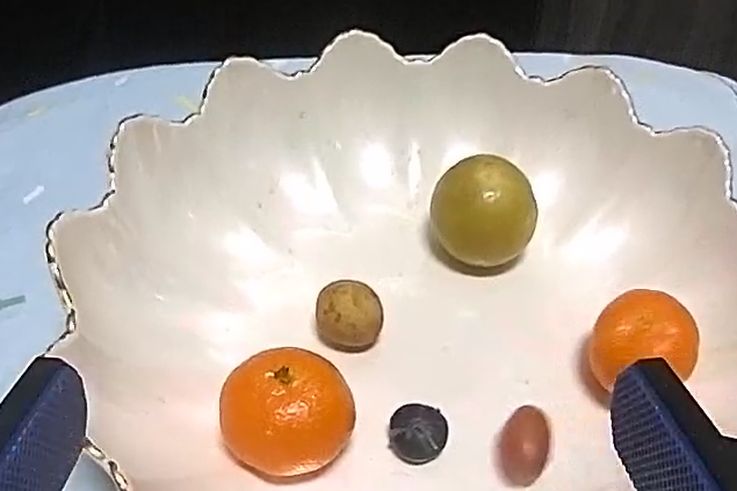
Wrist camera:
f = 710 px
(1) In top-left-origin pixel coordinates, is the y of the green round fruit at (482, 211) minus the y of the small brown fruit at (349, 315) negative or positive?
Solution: negative
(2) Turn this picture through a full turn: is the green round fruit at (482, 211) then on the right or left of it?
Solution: right
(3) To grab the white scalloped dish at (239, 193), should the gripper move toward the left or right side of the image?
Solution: left
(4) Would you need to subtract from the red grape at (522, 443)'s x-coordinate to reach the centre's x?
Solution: yes
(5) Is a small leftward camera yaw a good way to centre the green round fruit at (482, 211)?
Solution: no
